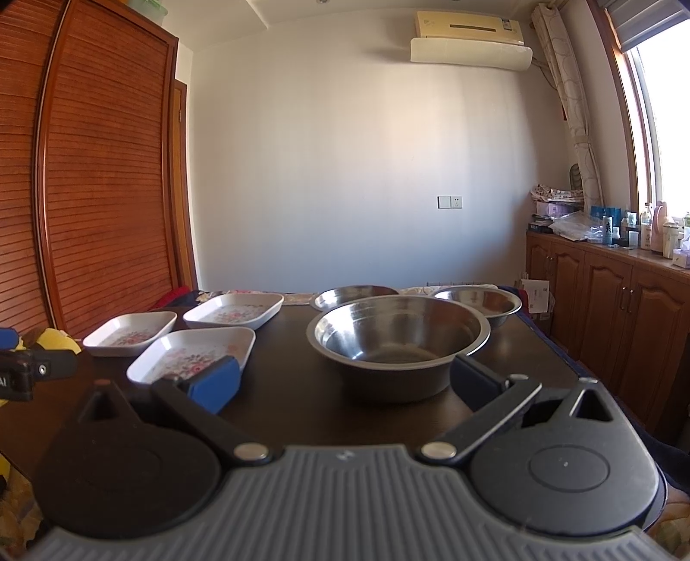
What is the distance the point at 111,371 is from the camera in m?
0.314

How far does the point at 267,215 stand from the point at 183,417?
7.375 feet

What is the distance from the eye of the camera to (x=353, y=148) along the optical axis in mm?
2024

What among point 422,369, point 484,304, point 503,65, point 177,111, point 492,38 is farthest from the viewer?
point 177,111

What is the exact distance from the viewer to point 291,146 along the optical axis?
2.060m

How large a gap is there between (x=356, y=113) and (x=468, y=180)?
0.891 meters

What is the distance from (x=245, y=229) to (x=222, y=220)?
20.4 cm

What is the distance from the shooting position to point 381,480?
0.159ft

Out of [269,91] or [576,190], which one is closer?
[576,190]

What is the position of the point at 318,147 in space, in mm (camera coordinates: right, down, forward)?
(-199, -920, 2046)

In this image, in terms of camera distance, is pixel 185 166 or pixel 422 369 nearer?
pixel 422 369

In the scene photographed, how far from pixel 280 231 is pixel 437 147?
1.236 meters

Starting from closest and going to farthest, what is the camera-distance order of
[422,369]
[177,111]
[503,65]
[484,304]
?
[422,369], [484,304], [503,65], [177,111]

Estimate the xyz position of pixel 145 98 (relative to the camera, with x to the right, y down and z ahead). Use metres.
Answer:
(-0.850, -0.775, 0.978)

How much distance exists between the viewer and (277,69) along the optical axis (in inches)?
75.94

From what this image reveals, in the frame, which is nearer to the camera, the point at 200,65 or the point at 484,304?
the point at 484,304

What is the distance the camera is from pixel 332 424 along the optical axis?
0.239 meters

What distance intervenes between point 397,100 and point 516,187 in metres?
1.027

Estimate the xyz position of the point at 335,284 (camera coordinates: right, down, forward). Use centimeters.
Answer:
(-8.0, 1.4, 224.6)

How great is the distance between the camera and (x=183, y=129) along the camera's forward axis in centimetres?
201.5

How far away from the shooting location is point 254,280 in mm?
2310

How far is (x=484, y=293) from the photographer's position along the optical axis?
423 mm

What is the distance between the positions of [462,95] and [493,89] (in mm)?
256
